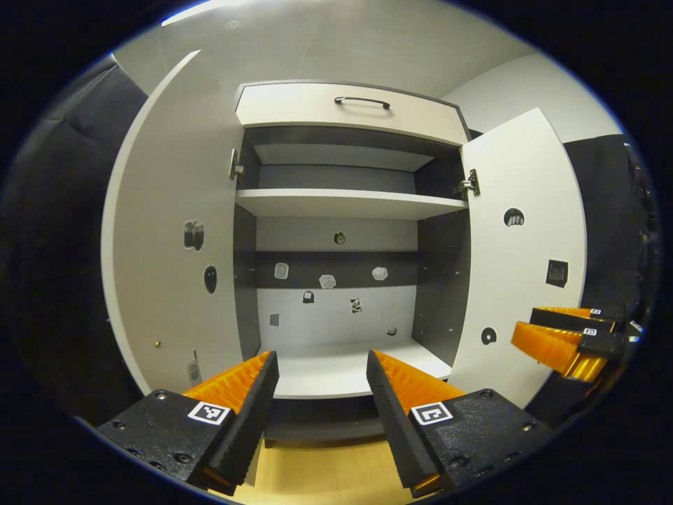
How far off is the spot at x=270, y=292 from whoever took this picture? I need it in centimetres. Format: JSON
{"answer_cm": 26.1}
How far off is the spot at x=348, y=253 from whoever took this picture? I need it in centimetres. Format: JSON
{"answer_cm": 26.9}
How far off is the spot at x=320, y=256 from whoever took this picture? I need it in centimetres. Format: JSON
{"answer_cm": 26.6}
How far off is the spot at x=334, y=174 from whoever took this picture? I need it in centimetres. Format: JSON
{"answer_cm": 26.8}
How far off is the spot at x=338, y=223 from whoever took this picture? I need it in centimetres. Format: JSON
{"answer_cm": 26.7}
